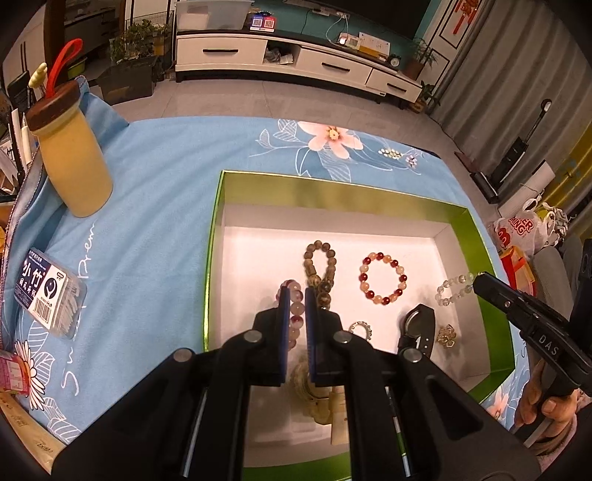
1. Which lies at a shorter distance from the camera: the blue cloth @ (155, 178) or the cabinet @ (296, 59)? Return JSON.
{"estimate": "blue cloth"}
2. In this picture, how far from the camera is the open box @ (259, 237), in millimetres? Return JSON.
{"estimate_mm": 211}
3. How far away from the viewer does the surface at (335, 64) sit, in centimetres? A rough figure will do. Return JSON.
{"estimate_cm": 131}
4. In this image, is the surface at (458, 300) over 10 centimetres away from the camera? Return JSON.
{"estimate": true}
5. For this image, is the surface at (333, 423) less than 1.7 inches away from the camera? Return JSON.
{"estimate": false}
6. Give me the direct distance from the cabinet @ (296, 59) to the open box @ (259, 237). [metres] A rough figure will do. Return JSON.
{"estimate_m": 1.62}
